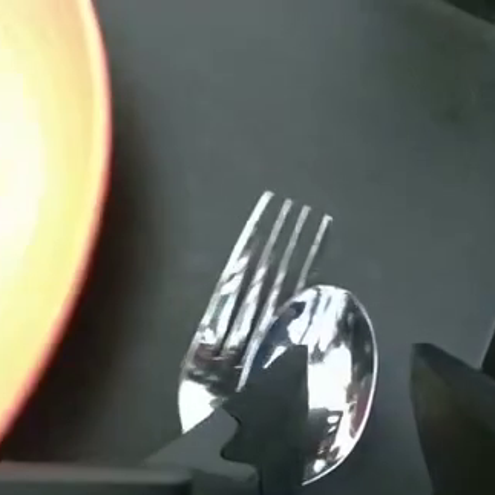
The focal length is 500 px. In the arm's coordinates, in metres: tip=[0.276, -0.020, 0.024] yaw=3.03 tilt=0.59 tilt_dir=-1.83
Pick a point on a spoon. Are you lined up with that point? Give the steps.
Spoon: at (336, 360)
Where the gripper would land: (339, 367)
Offset right in the picture ≈ 0.000 m
Offset up in the picture ≈ 0.002 m
Picture right, in the arm's axes = (cos(yaw), sin(yaw)) = (cos(3.03), sin(3.03)) = (-0.994, 0.111)
Picture up, in the arm's axes = (-sin(yaw), cos(yaw)) = (-0.111, -0.994)
Move = offset right × picture right + offset up × picture up = 0.000 × (-0.994, 0.111) + 0.002 × (-0.111, -0.994) = (0.000, -0.002) m
Target = tip + move = (0.276, -0.020) + (0.000, -0.002) = (0.276, -0.022) m
Length of the move = √(0.000² + (-0.002)²) = 0.002 m
Lined up (within 0.02 m)? 0.002 < 0.02, so yes
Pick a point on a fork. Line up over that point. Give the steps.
Fork: at (270, 244)
Where the gripper would land: (339, 367)
Offset right in the picture ≈ -0.019 m
Offset up in the picture ≈ 0.037 m
Picture right, in the arm's axes = (cos(yaw), sin(yaw)) = (cos(3.03), sin(3.03)) = (-0.994, 0.111)
Picture up, in the arm's axes = (-sin(yaw), cos(yaw)) = (-0.111, -0.994)
Move = offset right × picture right + offset up × picture up = -0.019 × (-0.994, 0.111) + 0.037 × (-0.111, -0.994) = (0.015, -0.039) m
Target = tip + move = (0.276, -0.020) + (0.015, -0.039) = (0.291, -0.059) m
Length of the move = √(0.015² + (-0.039)²) = 0.042 m
Lined up before moving (within 0.02 m)? 0.042 ≥ 0.02, so no
